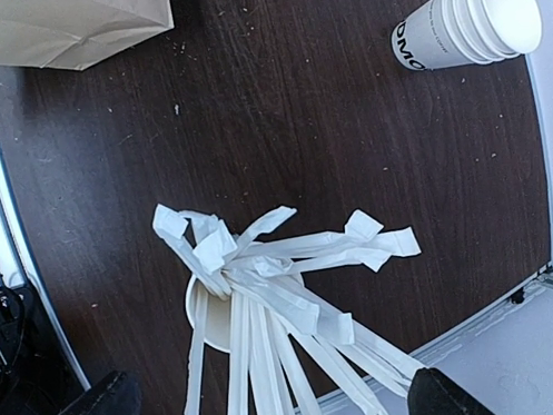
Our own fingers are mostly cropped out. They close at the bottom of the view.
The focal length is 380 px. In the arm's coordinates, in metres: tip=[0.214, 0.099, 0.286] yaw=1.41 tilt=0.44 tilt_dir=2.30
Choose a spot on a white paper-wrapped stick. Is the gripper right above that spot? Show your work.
White paper-wrapped stick: pixel (310, 409)
Going straight down, the gripper lands at: (190, 232)
Gap right in the image ≈ 0.053 m
Gap up in the image ≈ -0.089 m
Image right, in the arm's axes = (cos(yaw), sin(yaw)) = (cos(1.41), sin(1.41)) = (0.160, 0.987)
Image up, in the arm's axes = (-sin(yaw), cos(yaw)) = (-0.987, 0.160)
Move = gap right × image right + gap up × image up = 0.053 × (0.160, 0.987) + (-0.089) × (-0.987, 0.160) = (0.096, 0.038) m
New position = tip + move = (0.214, 0.099) + (0.096, 0.038) = (0.310, 0.137) m
Length of the move = √(0.096² + 0.038²) = 0.103 m
Lined up (within 0.02 m)? 0.103 ≥ 0.02, so no
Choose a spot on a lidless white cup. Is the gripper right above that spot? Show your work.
Lidless white cup: pixel (216, 336)
Going straight down, the gripper lands at: (190, 232)
Gap right in the image ≈ 0.006 m
Gap up in the image ≈ -0.060 m
Image right, in the arm's axes = (cos(yaw), sin(yaw)) = (cos(1.41), sin(1.41)) = (0.160, 0.987)
Image up, in the arm's axes = (-sin(yaw), cos(yaw)) = (-0.987, 0.160)
Move = gap right × image right + gap up × image up = 0.006 × (0.160, 0.987) + (-0.060) × (-0.987, 0.160) = (0.060, -0.004) m
New position = tip + move = (0.214, 0.099) + (0.060, -0.004) = (0.274, 0.095) m
Length of the move = √(0.060² + (-0.004)²) = 0.060 m
Lined up (within 0.02 m)? 0.060 ≥ 0.02, so no
